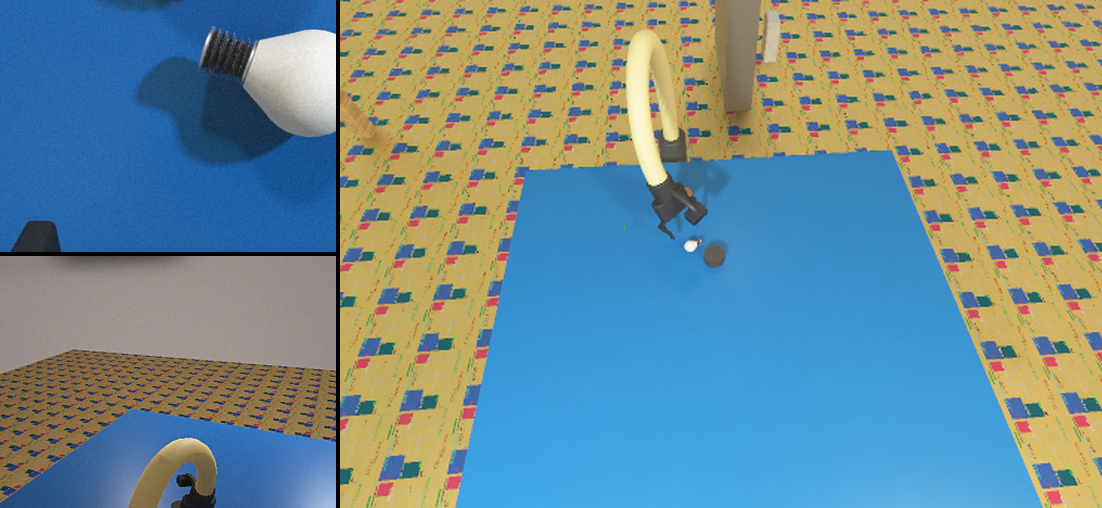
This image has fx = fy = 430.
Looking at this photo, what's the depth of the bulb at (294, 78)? 10.8cm.
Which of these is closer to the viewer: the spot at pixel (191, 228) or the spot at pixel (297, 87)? The spot at pixel (297, 87).
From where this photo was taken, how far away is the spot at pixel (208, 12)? 13.8cm.
